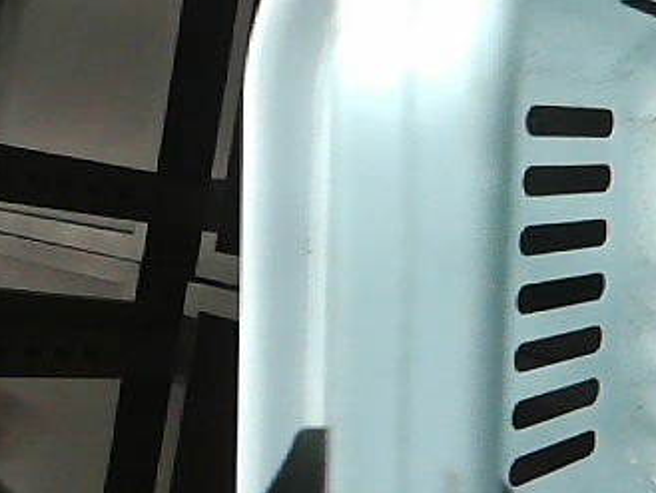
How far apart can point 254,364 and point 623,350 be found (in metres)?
0.145

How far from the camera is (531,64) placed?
270 millimetres

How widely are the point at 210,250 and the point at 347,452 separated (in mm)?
767

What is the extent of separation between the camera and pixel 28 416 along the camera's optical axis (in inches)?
47.28

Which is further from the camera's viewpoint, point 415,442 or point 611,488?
point 611,488

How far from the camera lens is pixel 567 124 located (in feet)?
0.940

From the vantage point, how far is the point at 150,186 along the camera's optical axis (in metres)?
0.821

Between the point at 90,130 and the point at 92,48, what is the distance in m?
0.100

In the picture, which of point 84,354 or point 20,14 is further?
point 20,14

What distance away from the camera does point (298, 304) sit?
0.696 feet

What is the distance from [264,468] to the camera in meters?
0.213

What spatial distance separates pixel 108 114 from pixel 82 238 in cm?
16.2

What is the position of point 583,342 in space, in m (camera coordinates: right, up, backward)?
(0.079, -0.030, -0.302)

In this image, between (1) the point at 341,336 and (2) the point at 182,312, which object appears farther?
(2) the point at 182,312

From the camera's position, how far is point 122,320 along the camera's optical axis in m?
0.849

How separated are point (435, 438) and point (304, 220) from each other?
0.137 m

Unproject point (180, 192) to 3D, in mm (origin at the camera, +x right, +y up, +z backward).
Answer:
(-124, 45, -840)

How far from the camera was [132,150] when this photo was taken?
42.11 inches

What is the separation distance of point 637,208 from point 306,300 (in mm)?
137

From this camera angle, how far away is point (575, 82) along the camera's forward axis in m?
0.279

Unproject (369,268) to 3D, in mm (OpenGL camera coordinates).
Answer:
(3, -2, -76)

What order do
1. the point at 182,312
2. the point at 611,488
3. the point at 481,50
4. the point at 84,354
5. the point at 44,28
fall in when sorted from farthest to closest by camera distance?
the point at 44,28
the point at 182,312
the point at 84,354
the point at 611,488
the point at 481,50

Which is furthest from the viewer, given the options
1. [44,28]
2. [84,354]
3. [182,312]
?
[44,28]
